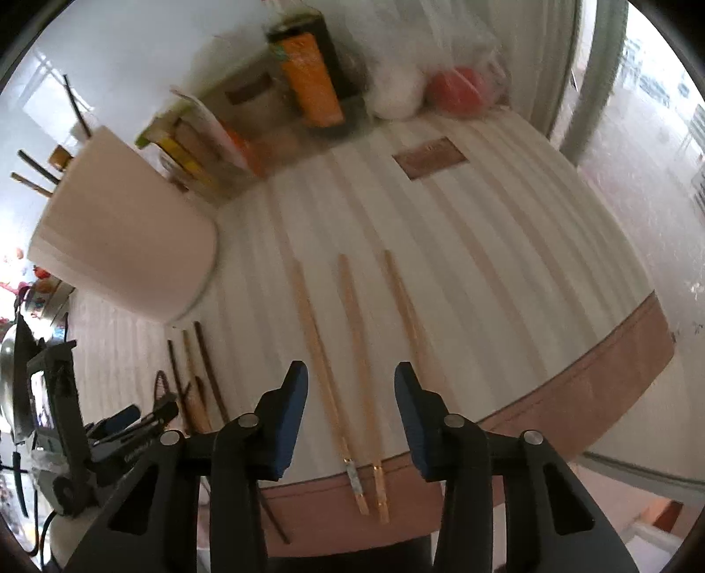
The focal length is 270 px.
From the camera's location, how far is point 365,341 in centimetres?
22.3

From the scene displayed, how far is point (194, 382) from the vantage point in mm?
245

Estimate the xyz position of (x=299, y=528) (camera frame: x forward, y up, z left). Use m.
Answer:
(0.178, -0.204, 0.048)

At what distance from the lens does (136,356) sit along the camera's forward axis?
28.3 cm

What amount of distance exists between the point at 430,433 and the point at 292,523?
0.210 m

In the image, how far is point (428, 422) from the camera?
0.249 feet

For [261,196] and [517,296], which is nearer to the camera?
[517,296]

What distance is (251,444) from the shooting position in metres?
0.068

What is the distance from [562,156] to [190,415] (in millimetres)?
550

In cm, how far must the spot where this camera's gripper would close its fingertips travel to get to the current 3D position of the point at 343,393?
9.2

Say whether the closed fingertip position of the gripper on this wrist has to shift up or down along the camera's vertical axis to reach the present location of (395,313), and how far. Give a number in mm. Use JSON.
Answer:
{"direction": "up", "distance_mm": 27}

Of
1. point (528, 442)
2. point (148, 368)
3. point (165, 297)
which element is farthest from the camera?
point (148, 368)

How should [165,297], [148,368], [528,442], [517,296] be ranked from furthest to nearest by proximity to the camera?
[148,368] > [165,297] > [517,296] > [528,442]

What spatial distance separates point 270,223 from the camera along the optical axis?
0.289 m

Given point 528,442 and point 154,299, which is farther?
point 154,299

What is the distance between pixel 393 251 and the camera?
9.58 inches

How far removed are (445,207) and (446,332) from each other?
0.124 metres

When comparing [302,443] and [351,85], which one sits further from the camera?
[351,85]

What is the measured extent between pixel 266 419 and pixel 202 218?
27.6 cm

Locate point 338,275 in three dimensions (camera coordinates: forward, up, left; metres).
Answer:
(0.248, 0.025, 0.013)

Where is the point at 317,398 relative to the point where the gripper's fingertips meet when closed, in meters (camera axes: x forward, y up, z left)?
(0.087, -0.044, 0.030)

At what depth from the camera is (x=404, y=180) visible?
267 mm

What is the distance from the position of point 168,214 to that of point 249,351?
0.520ft

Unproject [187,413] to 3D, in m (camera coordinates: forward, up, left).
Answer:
(0.237, -0.120, 0.179)

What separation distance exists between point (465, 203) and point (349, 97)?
192mm

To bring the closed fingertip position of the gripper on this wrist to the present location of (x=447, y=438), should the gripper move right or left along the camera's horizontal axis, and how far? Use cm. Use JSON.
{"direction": "right", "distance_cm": 2.7}

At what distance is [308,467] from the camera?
0.198m
